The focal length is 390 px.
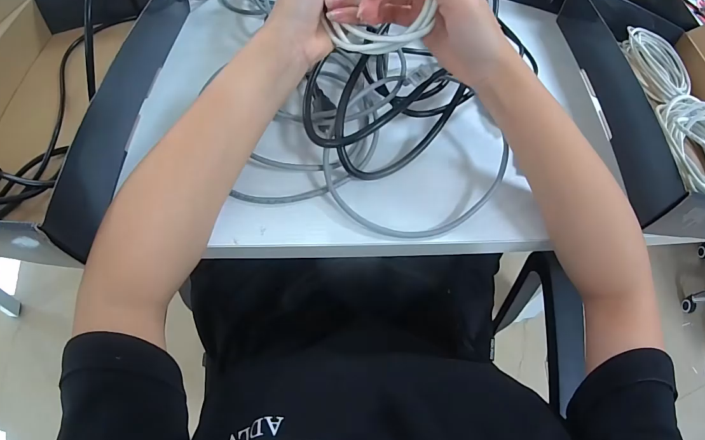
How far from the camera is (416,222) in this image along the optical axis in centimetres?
29.5

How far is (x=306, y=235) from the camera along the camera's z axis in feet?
0.933

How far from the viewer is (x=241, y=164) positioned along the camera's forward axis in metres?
0.270

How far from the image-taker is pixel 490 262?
0.525 m

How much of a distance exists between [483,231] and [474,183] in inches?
1.65

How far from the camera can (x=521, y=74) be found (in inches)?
9.67

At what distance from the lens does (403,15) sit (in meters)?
0.282

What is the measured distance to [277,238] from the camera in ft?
0.924

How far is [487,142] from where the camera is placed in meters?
0.344

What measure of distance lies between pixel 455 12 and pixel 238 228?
21.4 cm

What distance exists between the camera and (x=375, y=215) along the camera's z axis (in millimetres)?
292

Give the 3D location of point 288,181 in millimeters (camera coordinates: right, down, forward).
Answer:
(-50, -30, 301)

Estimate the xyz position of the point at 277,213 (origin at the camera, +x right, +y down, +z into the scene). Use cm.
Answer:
(-5.6, -0.5, 28.7)

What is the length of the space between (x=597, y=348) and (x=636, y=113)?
297 millimetres

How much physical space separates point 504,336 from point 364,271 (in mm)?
840

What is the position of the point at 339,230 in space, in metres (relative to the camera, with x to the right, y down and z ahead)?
(-0.010, 0.008, 0.288)

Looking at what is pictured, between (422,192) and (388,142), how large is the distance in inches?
2.02
